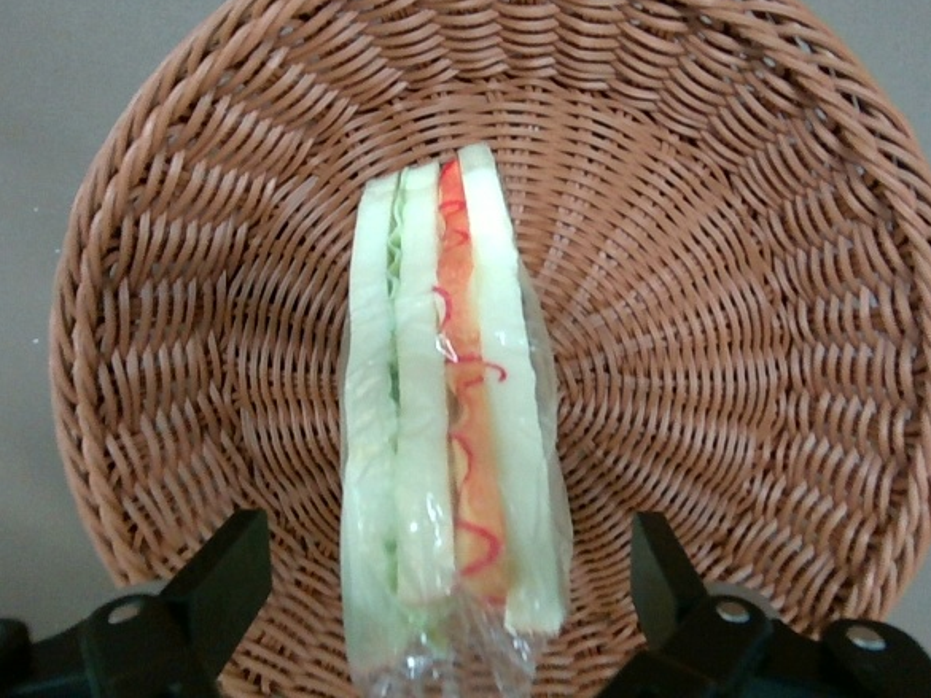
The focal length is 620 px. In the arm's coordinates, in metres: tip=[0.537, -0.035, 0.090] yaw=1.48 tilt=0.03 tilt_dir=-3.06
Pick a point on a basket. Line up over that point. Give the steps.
Basket: pixel (751, 253)
Spot straight below the gripper: (455, 522)
Gap right in the picture: about 0.106 m
Gap up in the picture: about 0.069 m
Picture right, in the arm's axes = (cos(yaw), sin(yaw)) = (cos(1.48), sin(1.48)) = (0.091, 0.996)
Picture up, in the arm's axes = (-sin(yaw), cos(yaw)) = (-0.996, 0.091)
Move = gap right * picture right + gap up * picture up = 0.106 * (0.091, 0.996) + 0.069 * (-0.996, 0.091) = (-0.059, 0.112) m
Goal = tip + move = (0.537, -0.035) + (-0.059, 0.112) = (0.478, 0.077) m
Length of the move = sqrt((-0.059)^2 + 0.112^2) = 0.127 m
Lined up already (within 0.02 m)? 0.127 >= 0.02, so no
